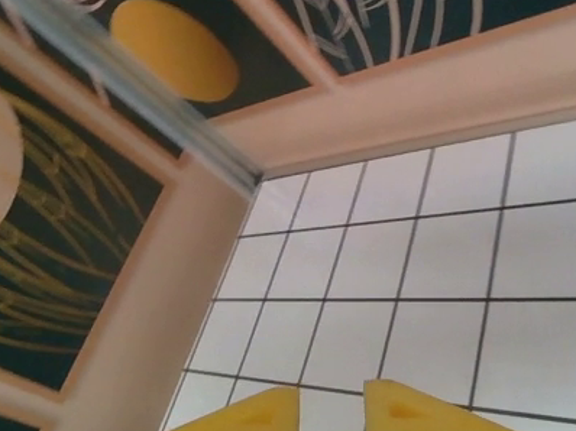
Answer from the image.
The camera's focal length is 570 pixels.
the depth at point <227, 339>? (in centimeters) No need to be exact. Answer in a sentence.
Answer:
The camera is 74 centimeters from point <227, 339>.
Where along the depth axis is point <303, 265>, counting from the camera? (in centimeters) No need to be exact. Tell me briefly.
Answer:
72 centimeters from the camera.
Which has the lower depth value, point <544, 357> or point <303, 195>? Answer in a sentence.
Answer:
Point <544, 357> is closer.
Measure how far point <227, 339> and point <397, 262> are from each other. (in centimeters) No need to be exact. Answer in a sentence.
Answer:
I get 25 centimeters.
Now find how far point <303, 265> is from point <498, 399>. (in centimeters) No need to be exact. Tell me briefly.
Answer:
About 31 centimeters.
I'd like the distance from the camera to point <498, 399>. (in centimeters) No need to be exact. Answer in a sentence.
Answer:
The camera is 46 centimeters from point <498, 399>.
